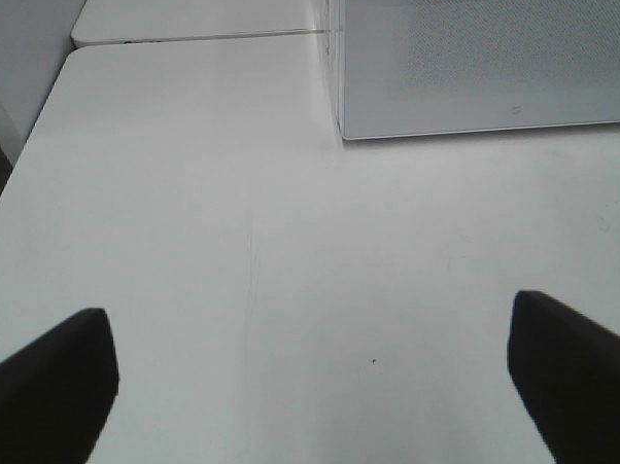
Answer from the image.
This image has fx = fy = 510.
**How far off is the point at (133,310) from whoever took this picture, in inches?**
16.9 inches

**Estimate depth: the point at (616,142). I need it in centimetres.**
52.5 centimetres

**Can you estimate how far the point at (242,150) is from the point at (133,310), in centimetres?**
21.0 centimetres

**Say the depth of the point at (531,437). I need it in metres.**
0.347 metres

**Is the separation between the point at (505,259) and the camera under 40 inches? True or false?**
true

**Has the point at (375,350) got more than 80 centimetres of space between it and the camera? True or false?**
false

